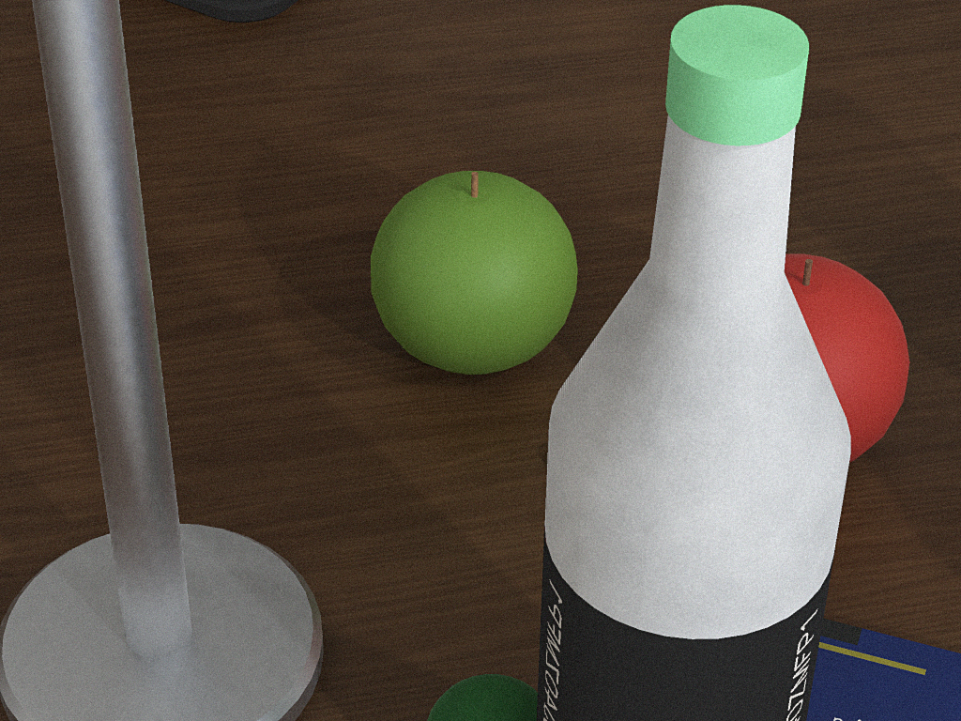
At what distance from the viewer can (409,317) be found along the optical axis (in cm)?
80.5

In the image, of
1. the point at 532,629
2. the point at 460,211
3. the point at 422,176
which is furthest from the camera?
the point at 422,176

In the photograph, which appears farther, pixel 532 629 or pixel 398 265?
pixel 398 265

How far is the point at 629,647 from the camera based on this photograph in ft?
1.797

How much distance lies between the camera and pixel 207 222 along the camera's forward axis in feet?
2.997

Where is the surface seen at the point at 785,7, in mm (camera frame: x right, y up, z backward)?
(148, 171, -1047)

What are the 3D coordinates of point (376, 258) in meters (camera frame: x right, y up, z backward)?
(-0.039, 0.038, -0.816)

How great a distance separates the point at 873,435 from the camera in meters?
0.770

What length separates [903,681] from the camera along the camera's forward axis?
2.215 feet

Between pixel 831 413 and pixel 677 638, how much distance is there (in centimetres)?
6.8

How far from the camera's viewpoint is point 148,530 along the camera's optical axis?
674 mm

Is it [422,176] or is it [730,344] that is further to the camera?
[422,176]

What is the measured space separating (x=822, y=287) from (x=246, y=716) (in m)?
0.251

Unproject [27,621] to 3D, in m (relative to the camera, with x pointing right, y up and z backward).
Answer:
(-0.152, -0.087, -0.724)

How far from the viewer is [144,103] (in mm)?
980

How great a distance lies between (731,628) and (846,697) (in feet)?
0.479

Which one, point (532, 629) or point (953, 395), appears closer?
point (532, 629)

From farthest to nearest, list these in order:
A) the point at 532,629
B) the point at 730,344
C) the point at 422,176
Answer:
the point at 422,176
the point at 532,629
the point at 730,344

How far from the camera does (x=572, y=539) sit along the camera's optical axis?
1.778ft

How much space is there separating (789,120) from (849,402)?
29.7 centimetres

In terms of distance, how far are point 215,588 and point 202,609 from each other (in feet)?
0.035

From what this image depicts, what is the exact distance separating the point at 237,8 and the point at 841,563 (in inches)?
16.87

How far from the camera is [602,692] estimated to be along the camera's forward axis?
565 millimetres
